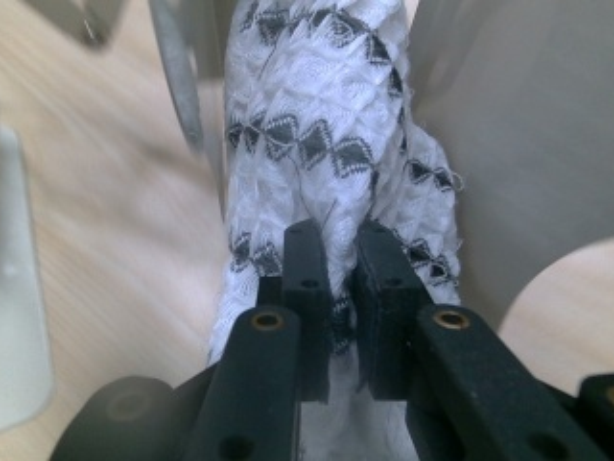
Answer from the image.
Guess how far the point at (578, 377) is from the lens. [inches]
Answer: 6.5 inches
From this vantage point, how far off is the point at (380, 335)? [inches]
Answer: 3.1 inches
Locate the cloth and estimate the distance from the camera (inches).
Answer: (323, 116), 4.3 inches
